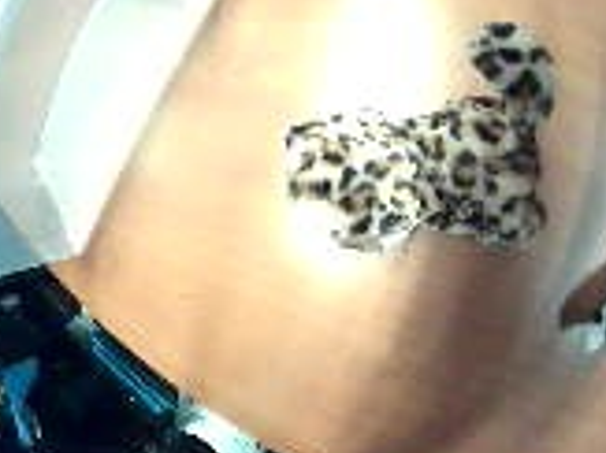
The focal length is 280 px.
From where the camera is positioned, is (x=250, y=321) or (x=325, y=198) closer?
(x=325, y=198)

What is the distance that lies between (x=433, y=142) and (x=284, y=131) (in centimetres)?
12.2

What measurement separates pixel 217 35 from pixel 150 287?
0.924 ft

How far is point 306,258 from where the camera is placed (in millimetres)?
219

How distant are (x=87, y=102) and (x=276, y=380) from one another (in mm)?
431

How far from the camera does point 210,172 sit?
243 millimetres

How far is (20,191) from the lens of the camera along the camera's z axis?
12.43 inches

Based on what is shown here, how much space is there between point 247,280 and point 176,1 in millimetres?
301

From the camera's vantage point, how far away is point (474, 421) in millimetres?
183

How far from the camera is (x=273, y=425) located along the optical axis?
247 mm

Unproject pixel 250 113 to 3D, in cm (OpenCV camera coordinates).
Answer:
(-4.2, -9.6, 22.2)

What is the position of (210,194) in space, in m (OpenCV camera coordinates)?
(-0.085, -0.029, 0.245)

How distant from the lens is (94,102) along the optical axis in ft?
0.961

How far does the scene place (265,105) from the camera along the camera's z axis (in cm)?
21.7

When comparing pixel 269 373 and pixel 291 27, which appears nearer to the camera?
pixel 291 27

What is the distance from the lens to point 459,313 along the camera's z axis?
0.184 meters

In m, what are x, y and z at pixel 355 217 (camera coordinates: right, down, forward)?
(0.025, -0.004, 0.133)

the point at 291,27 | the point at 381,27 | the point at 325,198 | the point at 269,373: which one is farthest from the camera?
the point at 269,373

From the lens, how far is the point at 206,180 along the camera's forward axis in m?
0.245

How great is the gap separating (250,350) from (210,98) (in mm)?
242

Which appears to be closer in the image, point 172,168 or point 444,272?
point 444,272

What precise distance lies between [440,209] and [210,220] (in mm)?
191

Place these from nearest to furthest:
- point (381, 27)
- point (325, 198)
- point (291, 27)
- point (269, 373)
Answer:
1. point (325, 198)
2. point (381, 27)
3. point (291, 27)
4. point (269, 373)
